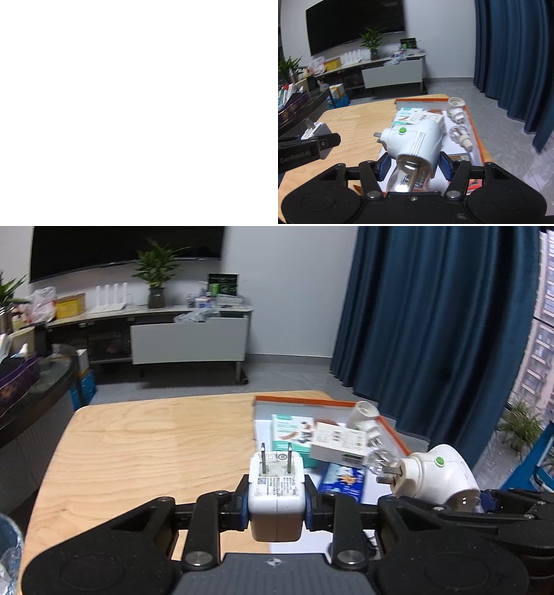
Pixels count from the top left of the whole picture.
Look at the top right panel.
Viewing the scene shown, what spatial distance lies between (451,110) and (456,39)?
1489 millimetres

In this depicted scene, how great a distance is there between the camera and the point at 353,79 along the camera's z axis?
1.44 meters

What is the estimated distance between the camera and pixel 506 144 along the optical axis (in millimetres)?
775

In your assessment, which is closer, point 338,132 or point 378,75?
point 338,132

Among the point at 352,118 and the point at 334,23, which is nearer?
the point at 352,118

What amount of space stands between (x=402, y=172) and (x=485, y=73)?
158.8 cm

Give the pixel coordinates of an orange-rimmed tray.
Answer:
[446,148]

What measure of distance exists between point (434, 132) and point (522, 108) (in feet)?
3.89

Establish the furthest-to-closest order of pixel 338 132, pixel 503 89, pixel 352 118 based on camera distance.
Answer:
pixel 503 89 > pixel 352 118 > pixel 338 132

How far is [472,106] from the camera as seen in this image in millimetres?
1236

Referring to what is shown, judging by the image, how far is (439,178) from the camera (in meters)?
0.26

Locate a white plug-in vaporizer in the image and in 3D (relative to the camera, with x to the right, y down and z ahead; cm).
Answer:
[413, 142], at (-0.2, 2.7, 11.9)

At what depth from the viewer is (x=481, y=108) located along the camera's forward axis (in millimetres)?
1202

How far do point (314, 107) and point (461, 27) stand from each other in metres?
1.74

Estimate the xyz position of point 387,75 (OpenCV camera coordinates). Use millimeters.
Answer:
(-279, -366, 1300)

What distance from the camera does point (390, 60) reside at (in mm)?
1314

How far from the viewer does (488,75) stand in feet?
4.30

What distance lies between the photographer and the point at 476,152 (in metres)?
0.26

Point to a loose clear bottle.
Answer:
(460, 135)

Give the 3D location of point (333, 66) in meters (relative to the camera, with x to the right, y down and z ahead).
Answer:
(-1.030, -0.595, 1.417)
